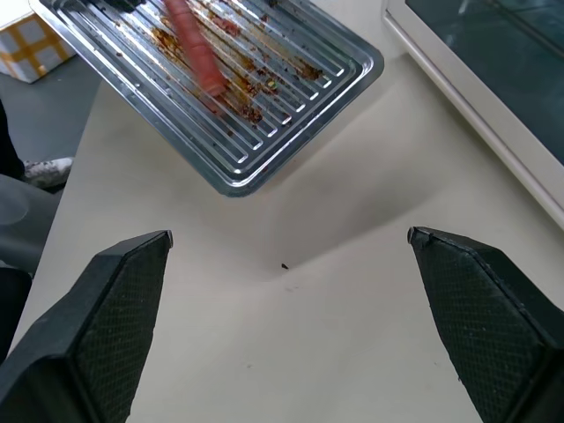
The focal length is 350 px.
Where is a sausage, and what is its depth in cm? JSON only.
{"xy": [196, 48], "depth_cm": 22.1}
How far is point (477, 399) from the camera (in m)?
0.070
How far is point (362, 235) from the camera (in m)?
0.209
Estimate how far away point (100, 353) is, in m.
0.060
